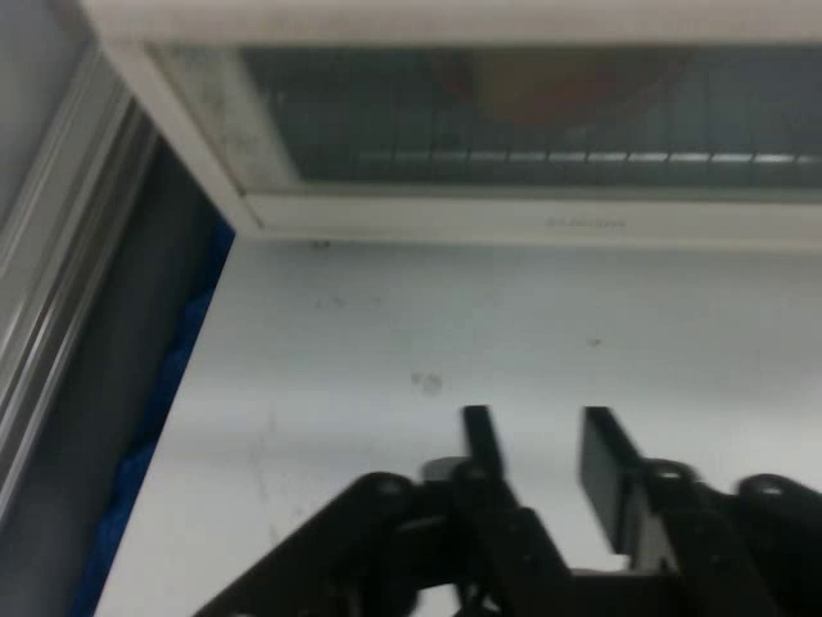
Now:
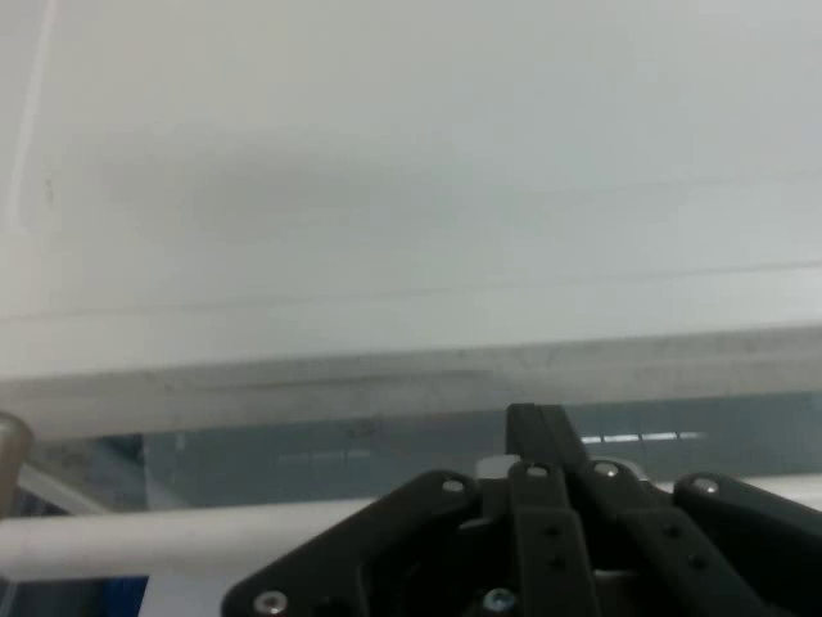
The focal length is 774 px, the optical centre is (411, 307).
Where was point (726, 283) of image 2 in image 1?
out of view
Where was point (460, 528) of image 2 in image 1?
moved
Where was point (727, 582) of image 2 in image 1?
on the gripper
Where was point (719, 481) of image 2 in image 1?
on the gripper
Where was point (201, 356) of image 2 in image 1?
out of view
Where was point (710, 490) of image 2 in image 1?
on the gripper
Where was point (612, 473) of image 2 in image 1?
on the gripper
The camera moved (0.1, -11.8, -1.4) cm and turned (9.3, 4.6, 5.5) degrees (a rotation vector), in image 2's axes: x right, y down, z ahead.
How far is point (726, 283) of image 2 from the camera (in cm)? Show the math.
Match in image 1: out of view, so can't triangulate
Depth ≈ 24.4 cm
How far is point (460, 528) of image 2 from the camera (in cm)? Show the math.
Match in image 1: it moved, so can't triangulate
Depth ≈ 12.8 cm
